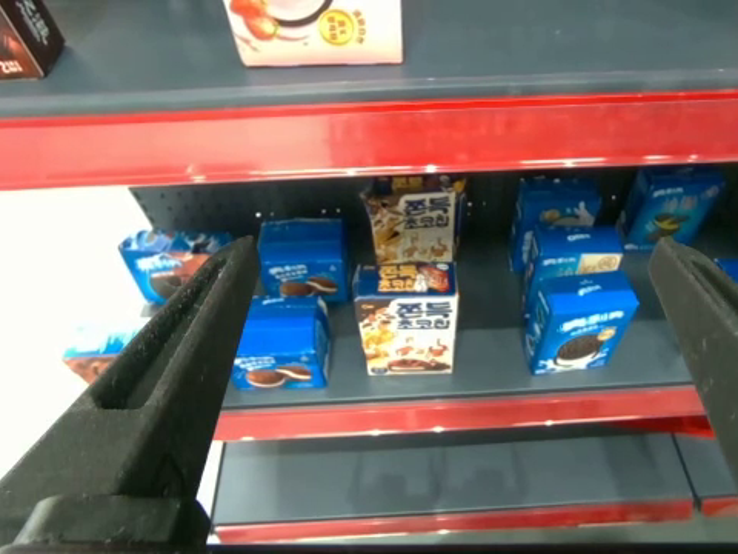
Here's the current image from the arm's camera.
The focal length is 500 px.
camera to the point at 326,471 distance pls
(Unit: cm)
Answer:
89.0
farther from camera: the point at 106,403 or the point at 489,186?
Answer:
point at 489,186
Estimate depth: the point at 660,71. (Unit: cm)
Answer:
26.8
